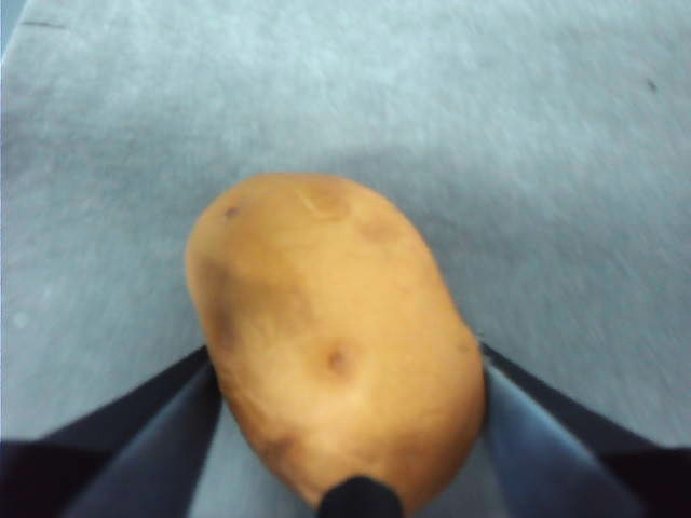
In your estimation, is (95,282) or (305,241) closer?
(305,241)

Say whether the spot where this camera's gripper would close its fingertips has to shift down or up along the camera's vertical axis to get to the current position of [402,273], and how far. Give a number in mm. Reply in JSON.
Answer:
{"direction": "up", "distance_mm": 23}

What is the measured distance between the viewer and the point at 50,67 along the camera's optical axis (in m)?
0.18

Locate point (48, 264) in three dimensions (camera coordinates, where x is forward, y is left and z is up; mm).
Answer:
(158, 99, -2)

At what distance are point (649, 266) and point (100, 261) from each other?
175 mm

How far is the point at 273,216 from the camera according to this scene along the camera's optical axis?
0.328ft

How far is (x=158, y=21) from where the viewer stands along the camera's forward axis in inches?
7.53

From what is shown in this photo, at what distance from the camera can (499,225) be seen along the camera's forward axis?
16.0 centimetres

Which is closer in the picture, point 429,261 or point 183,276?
point 429,261

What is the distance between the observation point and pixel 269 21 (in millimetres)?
190

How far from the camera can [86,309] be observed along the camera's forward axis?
0.15m

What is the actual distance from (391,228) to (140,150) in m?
0.11

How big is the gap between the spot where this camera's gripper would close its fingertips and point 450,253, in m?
0.05

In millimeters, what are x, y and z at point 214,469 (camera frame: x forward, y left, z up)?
(138, 39, -60)

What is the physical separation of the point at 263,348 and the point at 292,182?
0.04 metres

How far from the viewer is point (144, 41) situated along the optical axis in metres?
0.19

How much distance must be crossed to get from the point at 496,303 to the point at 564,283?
2.3 cm

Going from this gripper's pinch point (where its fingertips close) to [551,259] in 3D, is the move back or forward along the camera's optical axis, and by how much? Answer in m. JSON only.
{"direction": "forward", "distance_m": 0.022}

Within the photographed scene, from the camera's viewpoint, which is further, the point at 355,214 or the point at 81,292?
the point at 81,292

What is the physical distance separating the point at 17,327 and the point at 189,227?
6.0 centimetres

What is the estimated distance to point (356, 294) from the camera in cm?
9.2

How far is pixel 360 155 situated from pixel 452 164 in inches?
1.26

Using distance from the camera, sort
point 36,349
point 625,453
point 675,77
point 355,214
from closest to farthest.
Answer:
point 625,453, point 355,214, point 36,349, point 675,77

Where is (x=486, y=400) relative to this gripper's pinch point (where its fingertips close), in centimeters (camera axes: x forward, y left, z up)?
(-1.6, -3.2, -0.9)

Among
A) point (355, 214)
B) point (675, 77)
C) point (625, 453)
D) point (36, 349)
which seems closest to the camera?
point (625, 453)

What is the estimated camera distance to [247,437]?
0.10m

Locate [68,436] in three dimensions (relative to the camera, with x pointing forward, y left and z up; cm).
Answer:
(8.0, 4.7, -3.0)
